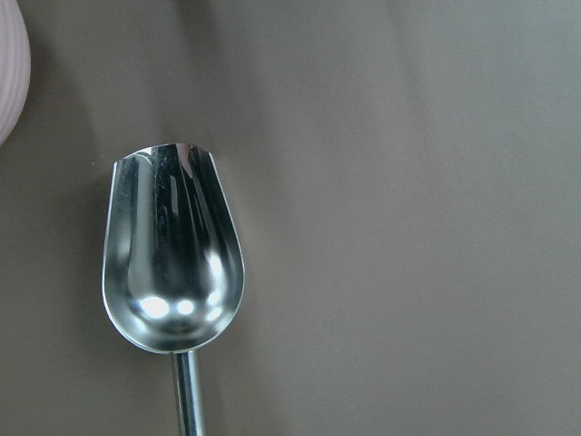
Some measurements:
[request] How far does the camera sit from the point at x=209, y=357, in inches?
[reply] Depth: 13.2 in.
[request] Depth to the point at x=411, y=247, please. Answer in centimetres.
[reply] 33.1 cm or so.
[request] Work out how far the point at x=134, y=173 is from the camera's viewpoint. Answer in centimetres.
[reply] Maybe 30.3 cm.
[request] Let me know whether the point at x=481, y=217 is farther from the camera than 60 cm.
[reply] no
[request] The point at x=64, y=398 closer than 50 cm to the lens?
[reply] yes
